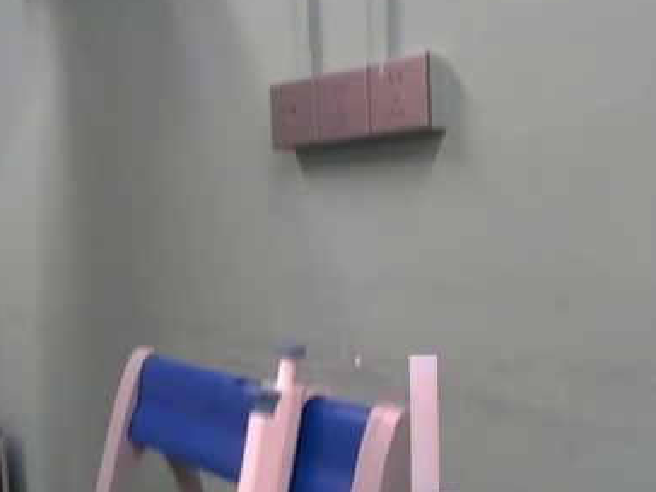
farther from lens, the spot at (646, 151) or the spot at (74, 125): the spot at (74, 125)
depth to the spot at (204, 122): 1.096 m
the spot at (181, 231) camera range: 1.148 m
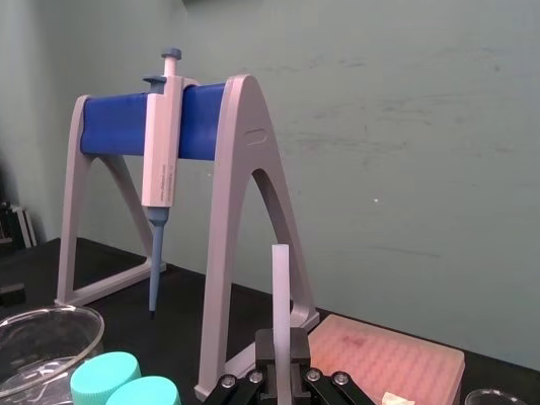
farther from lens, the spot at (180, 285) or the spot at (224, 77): the spot at (224, 77)
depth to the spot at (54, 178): 1.374 m
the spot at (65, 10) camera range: 1.089 m
